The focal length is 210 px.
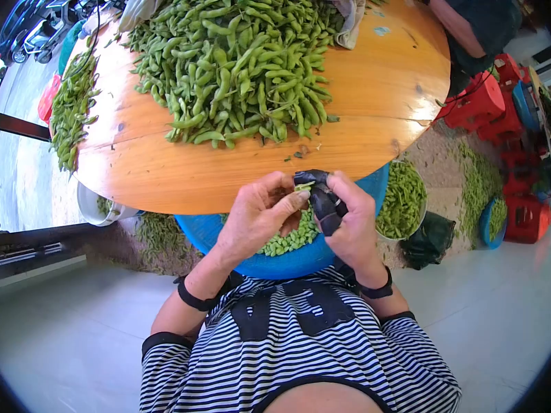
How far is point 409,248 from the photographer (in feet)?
3.531

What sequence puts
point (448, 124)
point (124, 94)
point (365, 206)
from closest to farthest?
point (365, 206), point (124, 94), point (448, 124)

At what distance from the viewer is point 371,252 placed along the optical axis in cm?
23.5

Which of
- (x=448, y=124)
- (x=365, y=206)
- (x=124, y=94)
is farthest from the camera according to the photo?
(x=448, y=124)

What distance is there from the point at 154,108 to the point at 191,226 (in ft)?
0.744

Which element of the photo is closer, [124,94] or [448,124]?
[124,94]

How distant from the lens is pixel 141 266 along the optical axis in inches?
40.94

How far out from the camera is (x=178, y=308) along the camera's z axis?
266mm

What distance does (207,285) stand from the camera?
253 millimetres

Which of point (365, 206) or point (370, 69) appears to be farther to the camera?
point (370, 69)

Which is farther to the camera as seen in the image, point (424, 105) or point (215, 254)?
point (424, 105)

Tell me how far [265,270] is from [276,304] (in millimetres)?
106

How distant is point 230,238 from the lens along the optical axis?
9.14 inches

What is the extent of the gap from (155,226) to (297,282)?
0.982 metres

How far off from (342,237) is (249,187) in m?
0.118

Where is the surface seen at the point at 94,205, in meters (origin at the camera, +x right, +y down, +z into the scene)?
(-0.943, 0.009, 0.802)

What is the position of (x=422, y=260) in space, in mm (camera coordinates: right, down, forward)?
(931, 354, 1068)

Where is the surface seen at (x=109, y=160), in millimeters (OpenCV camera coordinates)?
(-306, -81, 293)

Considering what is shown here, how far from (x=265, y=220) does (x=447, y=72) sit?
20.92 inches

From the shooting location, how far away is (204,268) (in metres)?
0.247

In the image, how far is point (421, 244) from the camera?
1050mm

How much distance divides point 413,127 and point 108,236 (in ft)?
5.117

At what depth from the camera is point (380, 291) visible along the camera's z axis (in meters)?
0.272
